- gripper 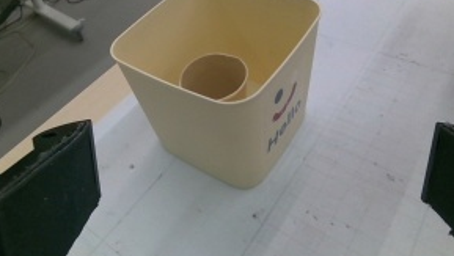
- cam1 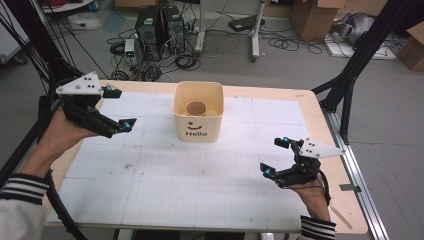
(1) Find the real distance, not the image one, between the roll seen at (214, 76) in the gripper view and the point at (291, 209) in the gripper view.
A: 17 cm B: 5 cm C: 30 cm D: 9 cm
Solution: A
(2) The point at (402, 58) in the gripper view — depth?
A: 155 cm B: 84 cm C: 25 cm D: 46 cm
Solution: D
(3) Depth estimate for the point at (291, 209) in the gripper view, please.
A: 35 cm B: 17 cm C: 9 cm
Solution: A
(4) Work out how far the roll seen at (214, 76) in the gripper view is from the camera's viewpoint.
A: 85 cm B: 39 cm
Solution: B
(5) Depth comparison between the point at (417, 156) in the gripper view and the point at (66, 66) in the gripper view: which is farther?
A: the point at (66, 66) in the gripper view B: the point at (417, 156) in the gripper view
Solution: A
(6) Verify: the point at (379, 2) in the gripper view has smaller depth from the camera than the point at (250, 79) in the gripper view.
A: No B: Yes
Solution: A
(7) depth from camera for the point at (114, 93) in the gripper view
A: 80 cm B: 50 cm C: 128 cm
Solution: B
